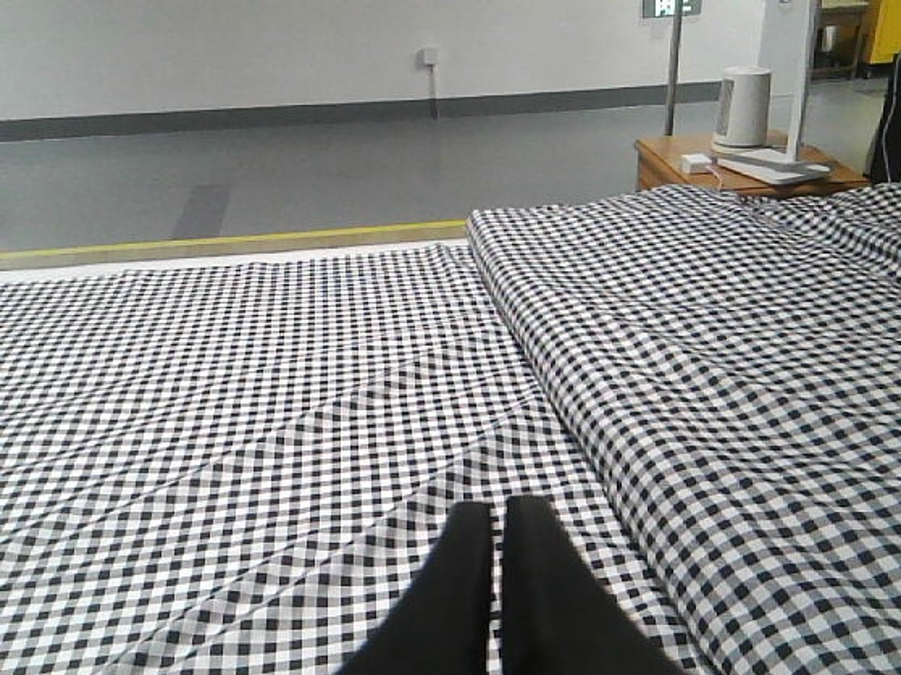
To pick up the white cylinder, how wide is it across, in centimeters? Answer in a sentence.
The true width of the white cylinder is 11 cm.
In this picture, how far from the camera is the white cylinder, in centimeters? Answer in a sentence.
The depth of the white cylinder is 194 cm.
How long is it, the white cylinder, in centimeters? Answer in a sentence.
The physical length of the white cylinder comes to roughly 18 cm.
